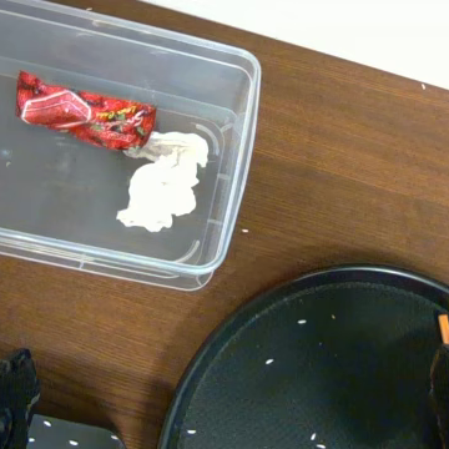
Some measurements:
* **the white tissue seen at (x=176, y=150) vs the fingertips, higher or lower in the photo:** Higher
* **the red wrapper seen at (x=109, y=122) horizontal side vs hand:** Left
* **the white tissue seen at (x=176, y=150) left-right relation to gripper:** Left
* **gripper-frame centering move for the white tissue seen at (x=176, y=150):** Left 5.6 cm; down 3.0 cm
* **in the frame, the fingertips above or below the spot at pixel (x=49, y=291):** Below
